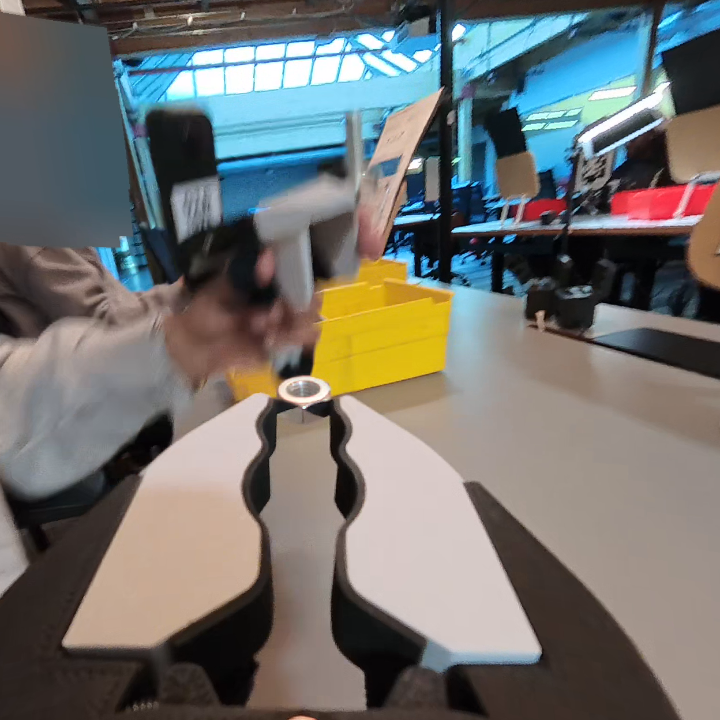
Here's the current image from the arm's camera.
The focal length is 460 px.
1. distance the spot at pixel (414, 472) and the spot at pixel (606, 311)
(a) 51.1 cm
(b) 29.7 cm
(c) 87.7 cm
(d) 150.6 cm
c
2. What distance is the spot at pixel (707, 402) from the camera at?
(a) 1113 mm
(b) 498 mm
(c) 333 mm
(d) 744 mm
b
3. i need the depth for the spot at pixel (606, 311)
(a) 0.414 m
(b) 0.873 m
b
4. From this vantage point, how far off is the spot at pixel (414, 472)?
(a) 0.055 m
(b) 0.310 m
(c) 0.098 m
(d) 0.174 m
c
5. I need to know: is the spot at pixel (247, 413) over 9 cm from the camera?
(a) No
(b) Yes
b
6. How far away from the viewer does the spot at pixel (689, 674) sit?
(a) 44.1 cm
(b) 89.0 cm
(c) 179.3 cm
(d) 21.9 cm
d
